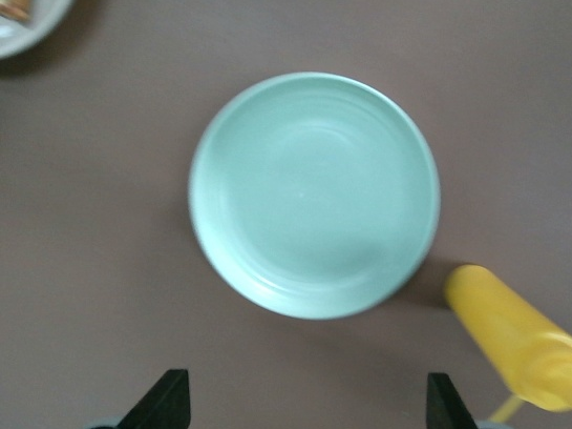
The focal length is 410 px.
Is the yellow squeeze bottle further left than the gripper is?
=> No
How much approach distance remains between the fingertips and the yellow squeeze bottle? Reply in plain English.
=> Around 56 mm to go.
